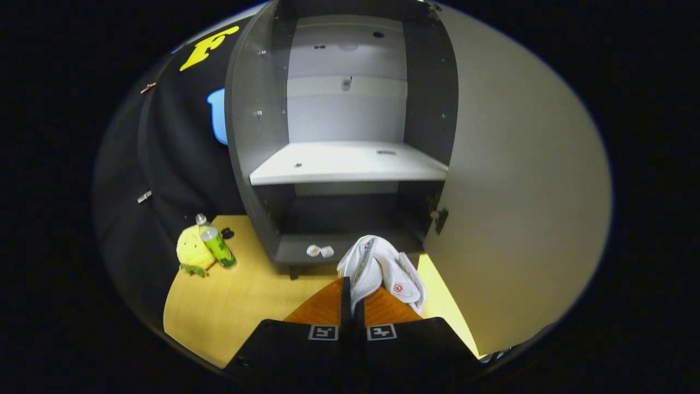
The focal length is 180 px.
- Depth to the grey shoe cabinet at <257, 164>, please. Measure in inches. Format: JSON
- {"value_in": 10}
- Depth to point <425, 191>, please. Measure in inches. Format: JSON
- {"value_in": 15}
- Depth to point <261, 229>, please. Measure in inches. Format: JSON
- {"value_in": 11}
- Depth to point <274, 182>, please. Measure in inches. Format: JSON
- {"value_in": 10}
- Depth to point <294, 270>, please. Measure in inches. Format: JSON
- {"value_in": 15}
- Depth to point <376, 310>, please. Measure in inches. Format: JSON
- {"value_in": 4}
